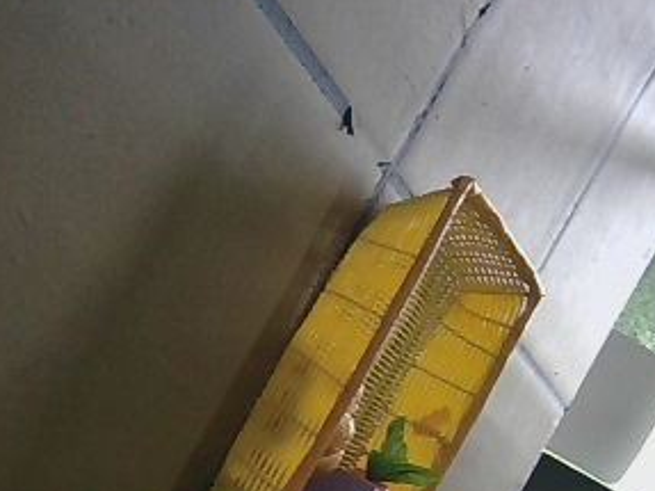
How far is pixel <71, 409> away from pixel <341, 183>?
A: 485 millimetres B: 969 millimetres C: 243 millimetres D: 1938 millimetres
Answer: C
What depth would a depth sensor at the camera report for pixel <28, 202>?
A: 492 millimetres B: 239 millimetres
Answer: A
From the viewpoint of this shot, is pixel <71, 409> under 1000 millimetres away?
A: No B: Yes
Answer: B
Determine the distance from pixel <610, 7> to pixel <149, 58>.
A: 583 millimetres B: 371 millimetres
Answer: A
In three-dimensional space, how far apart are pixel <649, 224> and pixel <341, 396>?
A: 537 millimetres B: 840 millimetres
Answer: B
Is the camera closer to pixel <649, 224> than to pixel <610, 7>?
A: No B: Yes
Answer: A
